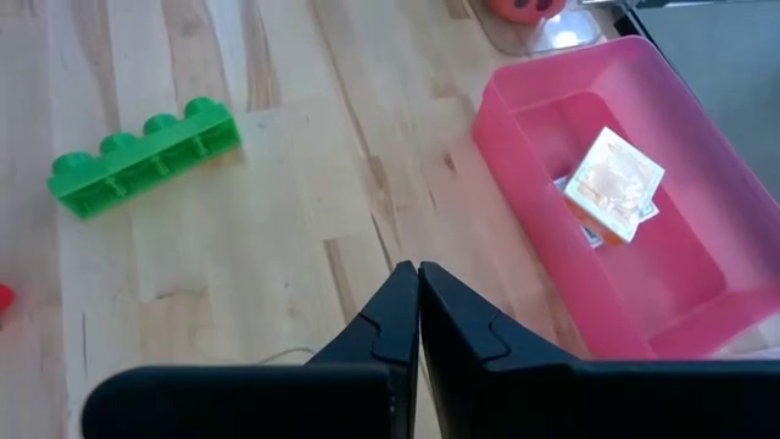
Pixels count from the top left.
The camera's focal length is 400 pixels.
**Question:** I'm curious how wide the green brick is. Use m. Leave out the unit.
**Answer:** 0.038

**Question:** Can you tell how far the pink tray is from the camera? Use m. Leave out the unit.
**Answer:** 0.347

